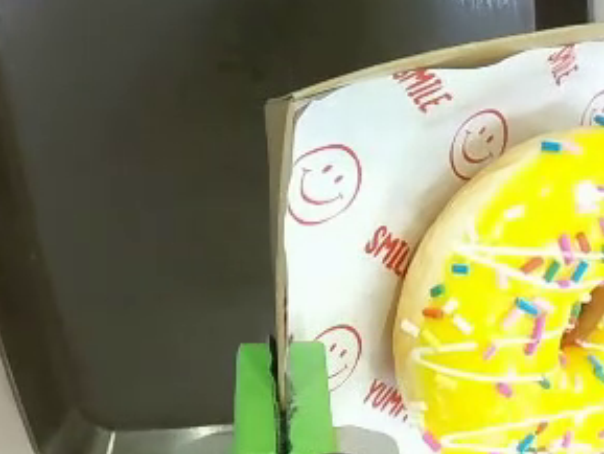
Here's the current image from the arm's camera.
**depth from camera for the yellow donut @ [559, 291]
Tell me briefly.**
Maybe 6.0 in.

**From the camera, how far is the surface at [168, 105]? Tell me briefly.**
12.9 in from the camera.

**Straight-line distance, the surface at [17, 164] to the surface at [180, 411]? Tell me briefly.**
Roughly 6.1 in in a straight line.

